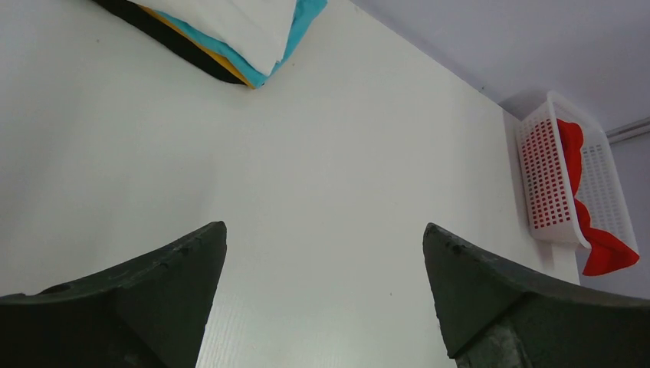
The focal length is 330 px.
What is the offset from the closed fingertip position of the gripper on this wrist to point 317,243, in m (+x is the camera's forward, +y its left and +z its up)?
(0.272, 0.009, -0.052)

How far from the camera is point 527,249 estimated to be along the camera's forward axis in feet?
2.193

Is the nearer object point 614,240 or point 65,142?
point 65,142

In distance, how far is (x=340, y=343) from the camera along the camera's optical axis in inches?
15.68

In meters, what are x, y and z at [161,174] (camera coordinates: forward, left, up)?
(0.347, 0.175, 0.014)

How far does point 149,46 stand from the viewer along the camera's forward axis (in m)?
0.380

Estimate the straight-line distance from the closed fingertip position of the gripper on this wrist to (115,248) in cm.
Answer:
25.6

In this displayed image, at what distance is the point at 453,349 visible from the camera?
0.368 feet

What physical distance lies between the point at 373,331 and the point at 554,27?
24.71 inches

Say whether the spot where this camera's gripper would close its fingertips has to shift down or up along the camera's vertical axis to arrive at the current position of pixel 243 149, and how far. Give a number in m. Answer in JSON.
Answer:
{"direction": "up", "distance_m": 0.066}

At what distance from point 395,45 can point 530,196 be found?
1.419 feet

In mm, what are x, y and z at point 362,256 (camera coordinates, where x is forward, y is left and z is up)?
(451, -48, -94)

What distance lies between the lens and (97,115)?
33.2 centimetres

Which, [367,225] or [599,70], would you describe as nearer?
[367,225]

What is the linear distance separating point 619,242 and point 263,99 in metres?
0.667

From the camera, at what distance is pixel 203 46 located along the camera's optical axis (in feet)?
1.226

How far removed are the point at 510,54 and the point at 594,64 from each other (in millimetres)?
168

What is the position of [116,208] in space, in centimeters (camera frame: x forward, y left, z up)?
(31.7, 20.4, -2.1)

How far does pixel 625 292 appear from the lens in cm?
72.1

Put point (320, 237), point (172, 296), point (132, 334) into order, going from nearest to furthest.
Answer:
point (132, 334)
point (172, 296)
point (320, 237)

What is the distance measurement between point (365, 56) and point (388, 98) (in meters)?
0.084

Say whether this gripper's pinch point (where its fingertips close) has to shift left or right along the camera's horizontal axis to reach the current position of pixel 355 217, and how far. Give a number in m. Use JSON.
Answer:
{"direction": "right", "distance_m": 0.042}

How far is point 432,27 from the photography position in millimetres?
644

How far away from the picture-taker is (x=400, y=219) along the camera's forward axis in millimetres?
507

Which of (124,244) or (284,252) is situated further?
(284,252)

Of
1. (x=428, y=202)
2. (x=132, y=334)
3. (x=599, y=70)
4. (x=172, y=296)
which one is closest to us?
(x=132, y=334)
